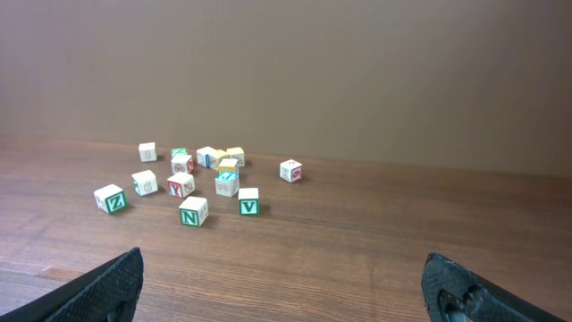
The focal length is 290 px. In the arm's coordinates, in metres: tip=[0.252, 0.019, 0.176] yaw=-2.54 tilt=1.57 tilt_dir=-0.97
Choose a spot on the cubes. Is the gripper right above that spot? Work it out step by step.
Cubes: at (194, 212)
Where the gripper would land: below the picture
Offset right in the picture: about -0.123 m
Offset up in the picture: about 0.265 m
Picture right, in the arm's axes = (cos(yaw), sin(yaw)) = (cos(-2.54), sin(-2.54)) = (-0.824, -0.566)
Picture up, in the arm's axes = (-sin(yaw), cos(yaw)) = (0.566, -0.824)
Move = offset right * picture right + offset up * picture up = -0.123 * (-0.824, -0.566) + 0.265 * (0.566, -0.824) = (0.251, -0.149) m
Target = tip + move = (0.252, 0.019) + (0.251, -0.149) = (0.503, -0.130) m
Length of the move = sqrt(0.251^2 + (-0.149)^2) = 0.292 m
Lined up (within 0.02 m)? 0.292 >= 0.02, so no
